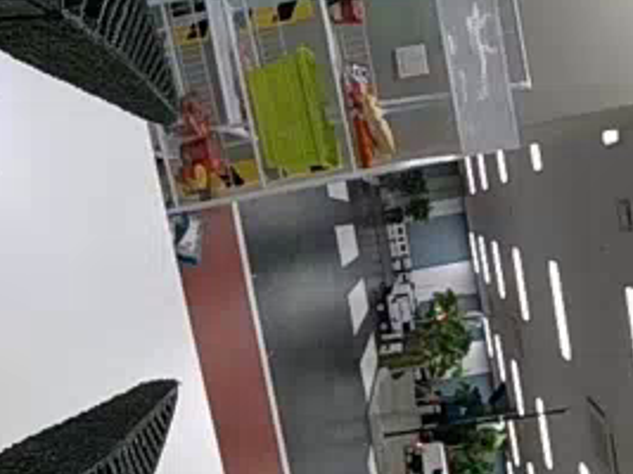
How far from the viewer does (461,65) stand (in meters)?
1.648

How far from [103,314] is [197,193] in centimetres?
128.8

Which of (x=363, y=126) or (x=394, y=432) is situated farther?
(x=394, y=432)

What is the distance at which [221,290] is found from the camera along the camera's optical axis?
2.902m

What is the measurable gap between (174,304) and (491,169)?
6.578 metres

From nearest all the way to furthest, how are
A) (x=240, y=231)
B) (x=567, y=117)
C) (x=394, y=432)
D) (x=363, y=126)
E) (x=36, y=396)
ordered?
1. (x=36, y=396)
2. (x=363, y=126)
3. (x=567, y=117)
4. (x=240, y=231)
5. (x=394, y=432)

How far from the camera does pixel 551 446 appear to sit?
6.640 m

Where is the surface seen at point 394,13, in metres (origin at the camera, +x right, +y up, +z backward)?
(0.328, 0.931, -2.126)

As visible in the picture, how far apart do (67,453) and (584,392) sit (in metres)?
6.414

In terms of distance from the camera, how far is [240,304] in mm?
3085

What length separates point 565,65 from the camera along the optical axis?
77.19 inches

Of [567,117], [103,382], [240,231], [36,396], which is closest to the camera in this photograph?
[36,396]

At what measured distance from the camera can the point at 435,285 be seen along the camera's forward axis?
6.834m

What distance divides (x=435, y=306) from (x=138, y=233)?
6609mm

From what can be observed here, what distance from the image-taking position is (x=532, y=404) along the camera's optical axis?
21.330 ft

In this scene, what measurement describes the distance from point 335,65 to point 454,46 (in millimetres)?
440

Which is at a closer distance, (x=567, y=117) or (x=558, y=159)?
(x=567, y=117)

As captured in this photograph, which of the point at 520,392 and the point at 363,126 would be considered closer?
the point at 363,126

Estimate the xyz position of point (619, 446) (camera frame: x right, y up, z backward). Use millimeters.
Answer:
(2982, -2073, -4639)

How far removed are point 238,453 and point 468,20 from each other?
7.515ft

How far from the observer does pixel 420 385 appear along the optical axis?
6.851 m

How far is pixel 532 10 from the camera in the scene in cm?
196.9

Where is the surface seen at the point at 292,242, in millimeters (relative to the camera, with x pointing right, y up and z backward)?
(-181, -51, -4291)
